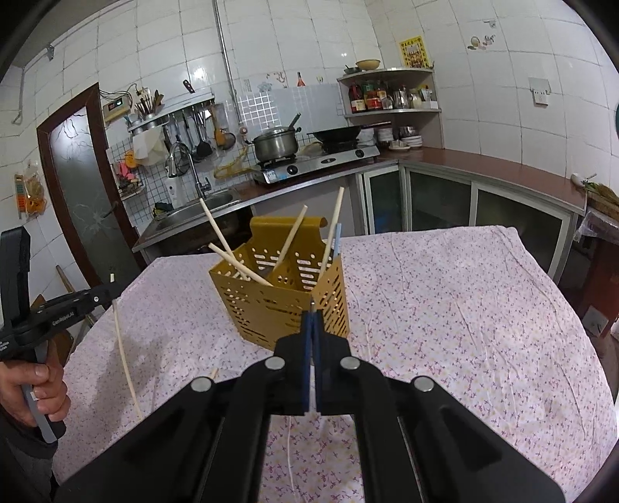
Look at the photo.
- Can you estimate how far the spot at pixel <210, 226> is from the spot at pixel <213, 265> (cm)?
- ~60.2 centimetres
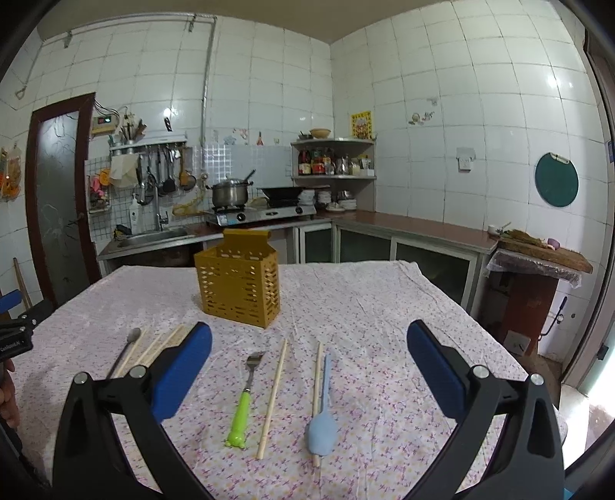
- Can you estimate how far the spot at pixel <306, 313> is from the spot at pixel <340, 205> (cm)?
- ~175.0 centimetres
